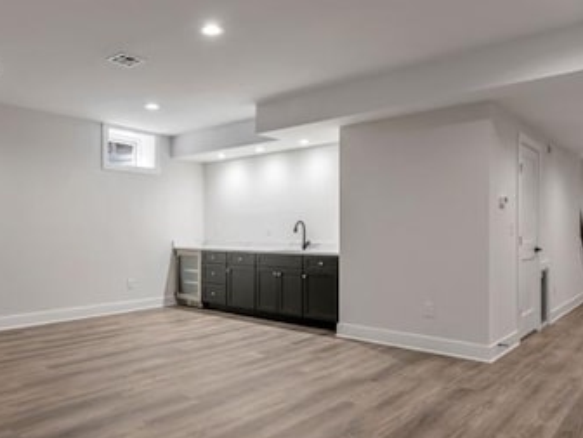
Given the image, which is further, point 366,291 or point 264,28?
point 366,291

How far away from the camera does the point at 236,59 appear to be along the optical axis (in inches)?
160

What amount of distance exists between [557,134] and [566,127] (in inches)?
18.0

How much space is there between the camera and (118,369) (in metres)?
3.83

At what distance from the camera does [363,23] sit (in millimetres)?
3423

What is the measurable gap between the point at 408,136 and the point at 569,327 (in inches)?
128

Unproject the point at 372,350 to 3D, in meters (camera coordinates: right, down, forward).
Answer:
(0.77, 1.31, 4.72)

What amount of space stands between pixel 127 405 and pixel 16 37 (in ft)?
9.40

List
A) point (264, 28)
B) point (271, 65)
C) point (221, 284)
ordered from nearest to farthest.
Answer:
point (264, 28) < point (271, 65) < point (221, 284)

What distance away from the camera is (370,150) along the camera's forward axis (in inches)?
205

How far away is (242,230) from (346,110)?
3245 millimetres

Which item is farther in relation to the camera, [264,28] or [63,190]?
[63,190]

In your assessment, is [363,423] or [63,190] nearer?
[363,423]

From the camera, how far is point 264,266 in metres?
6.34

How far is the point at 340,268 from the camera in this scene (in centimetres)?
541

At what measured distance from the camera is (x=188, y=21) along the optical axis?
327cm

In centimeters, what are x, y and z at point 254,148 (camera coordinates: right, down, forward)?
(-57, -99, 665)

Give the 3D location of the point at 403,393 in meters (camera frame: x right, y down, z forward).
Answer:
(0.79, 1.28, 3.49)

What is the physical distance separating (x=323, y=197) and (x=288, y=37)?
3246 mm

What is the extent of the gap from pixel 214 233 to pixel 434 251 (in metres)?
4.07

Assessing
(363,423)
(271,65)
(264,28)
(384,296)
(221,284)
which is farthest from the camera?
(221,284)

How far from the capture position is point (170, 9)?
3.07 metres

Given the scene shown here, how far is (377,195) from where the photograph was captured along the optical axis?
5131 mm
